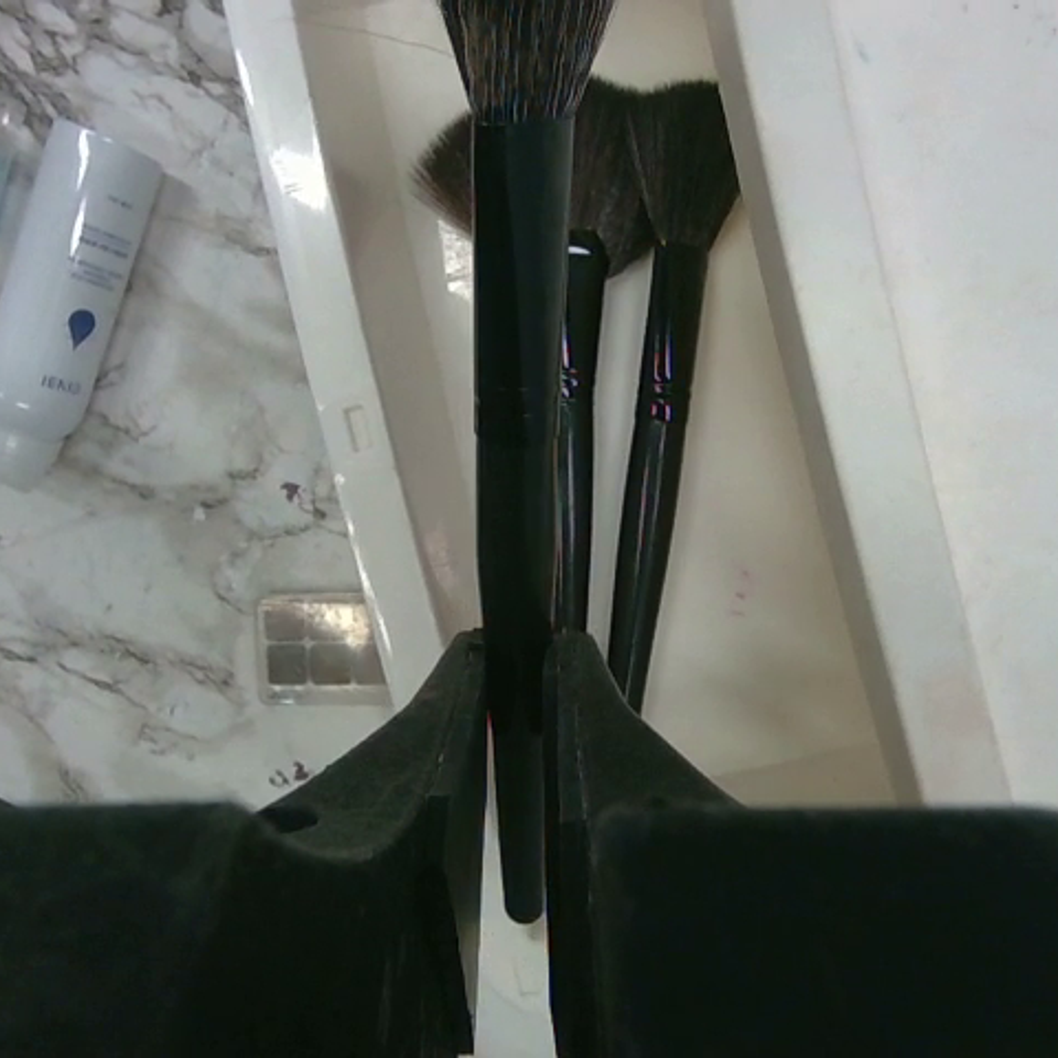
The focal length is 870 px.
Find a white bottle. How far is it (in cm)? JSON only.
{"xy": [93, 188], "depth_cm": 35.3}
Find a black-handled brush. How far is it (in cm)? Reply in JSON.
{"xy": [682, 148], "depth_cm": 21.1}
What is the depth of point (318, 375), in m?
0.175
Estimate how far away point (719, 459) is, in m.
0.237
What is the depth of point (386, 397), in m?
0.180
